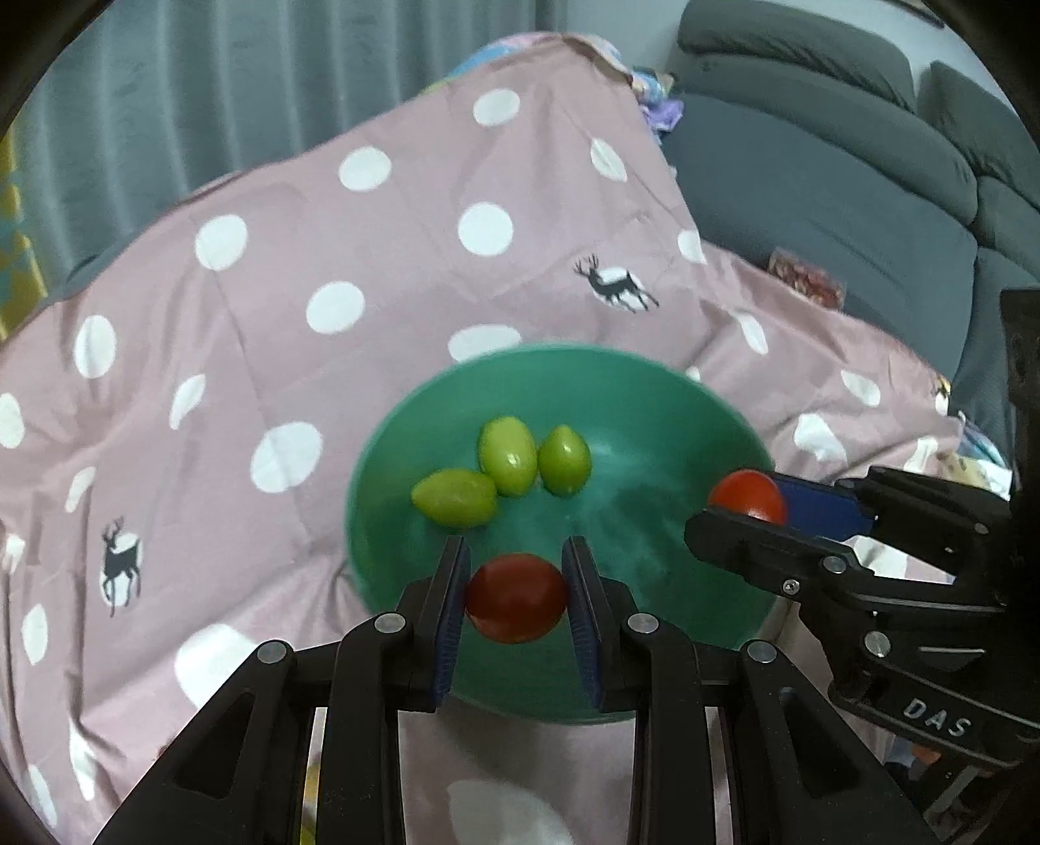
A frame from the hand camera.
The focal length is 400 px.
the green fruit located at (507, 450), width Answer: 3.6 cm.
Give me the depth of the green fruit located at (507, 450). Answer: 24.2 cm.
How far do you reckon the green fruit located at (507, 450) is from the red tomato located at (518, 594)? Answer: 14.6 cm.
